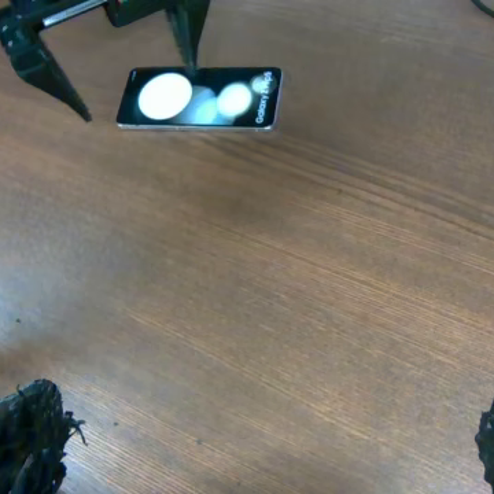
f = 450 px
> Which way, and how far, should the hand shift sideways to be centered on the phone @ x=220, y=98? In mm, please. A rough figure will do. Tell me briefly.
Probably 61 mm left.
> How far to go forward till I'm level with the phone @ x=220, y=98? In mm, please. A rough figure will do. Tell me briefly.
393 mm in the pointing direction.
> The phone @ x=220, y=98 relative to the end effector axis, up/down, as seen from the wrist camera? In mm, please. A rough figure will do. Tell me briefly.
About 21 mm up.
